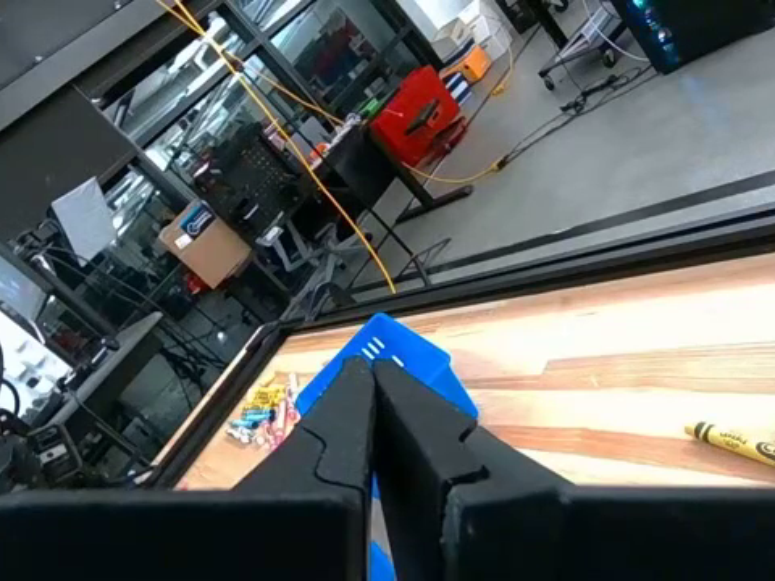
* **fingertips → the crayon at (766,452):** 21.0 cm
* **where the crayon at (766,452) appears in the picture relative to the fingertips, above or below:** below
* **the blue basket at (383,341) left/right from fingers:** right: 4.0 cm
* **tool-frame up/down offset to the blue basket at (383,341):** down: 15.7 cm
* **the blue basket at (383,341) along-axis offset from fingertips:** 33.7 cm
